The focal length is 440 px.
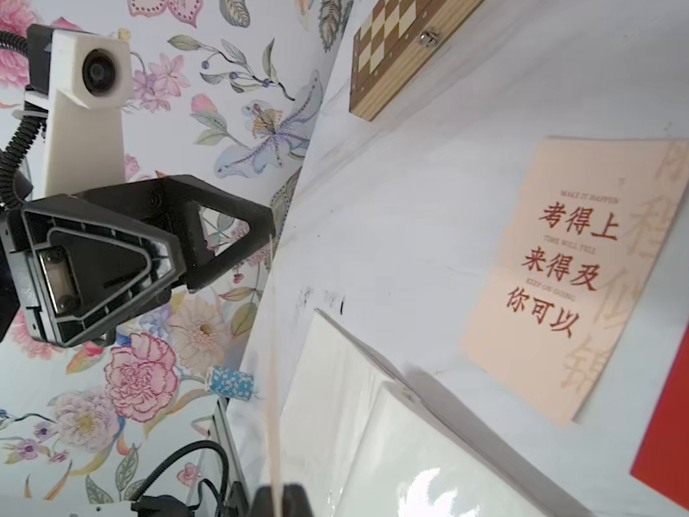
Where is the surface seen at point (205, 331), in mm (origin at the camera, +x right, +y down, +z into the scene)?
(-258, 124, 767)

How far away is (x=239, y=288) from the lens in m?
0.777

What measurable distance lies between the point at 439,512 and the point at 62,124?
305mm

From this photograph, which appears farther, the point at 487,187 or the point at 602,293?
the point at 487,187

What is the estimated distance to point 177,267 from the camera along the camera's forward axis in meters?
0.158

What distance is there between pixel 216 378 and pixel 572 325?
516 mm

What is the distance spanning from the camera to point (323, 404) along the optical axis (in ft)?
1.498

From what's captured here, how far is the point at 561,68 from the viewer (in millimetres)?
313

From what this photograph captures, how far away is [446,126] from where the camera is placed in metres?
0.404

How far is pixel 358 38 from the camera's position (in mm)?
566

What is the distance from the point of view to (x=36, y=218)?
171 mm

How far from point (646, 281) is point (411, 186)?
222 mm

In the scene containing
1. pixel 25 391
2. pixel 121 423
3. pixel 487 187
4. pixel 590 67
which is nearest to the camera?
pixel 590 67

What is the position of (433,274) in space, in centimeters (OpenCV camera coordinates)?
(6.8, 1.2, 36.6)

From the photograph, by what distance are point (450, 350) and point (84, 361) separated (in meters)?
0.646

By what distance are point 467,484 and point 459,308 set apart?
109 mm

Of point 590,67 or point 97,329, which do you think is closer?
point 97,329

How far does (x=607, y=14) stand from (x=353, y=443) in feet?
1.108

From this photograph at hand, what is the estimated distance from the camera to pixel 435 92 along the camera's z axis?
0.434 metres

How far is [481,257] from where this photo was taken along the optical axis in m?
0.327

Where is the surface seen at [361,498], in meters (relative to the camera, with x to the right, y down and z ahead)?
(0.011, 0.181, 0.356)

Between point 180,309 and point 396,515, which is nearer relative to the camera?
point 396,515

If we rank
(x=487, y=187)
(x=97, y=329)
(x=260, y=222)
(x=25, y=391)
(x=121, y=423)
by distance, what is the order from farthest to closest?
(x=121, y=423) > (x=25, y=391) > (x=487, y=187) > (x=260, y=222) > (x=97, y=329)
